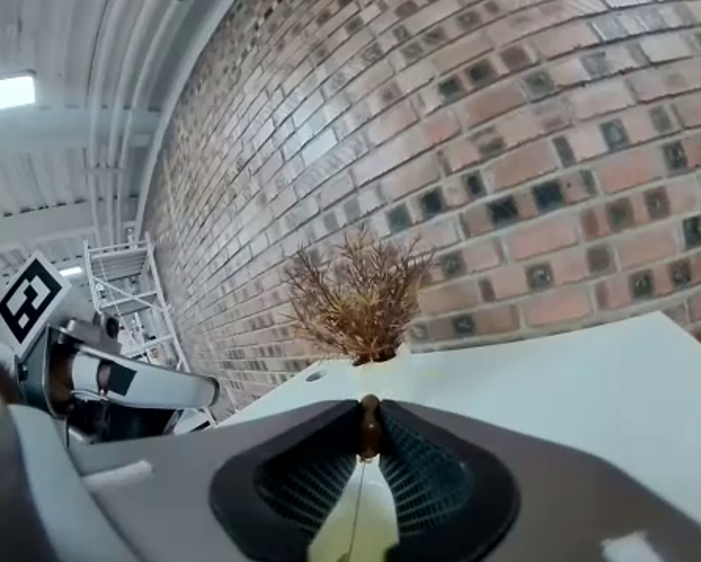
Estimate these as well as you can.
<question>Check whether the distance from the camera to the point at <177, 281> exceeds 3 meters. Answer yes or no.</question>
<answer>no</answer>
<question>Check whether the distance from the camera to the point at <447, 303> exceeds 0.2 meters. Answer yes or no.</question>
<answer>yes</answer>
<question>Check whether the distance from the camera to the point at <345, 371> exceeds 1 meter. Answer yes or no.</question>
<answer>no</answer>
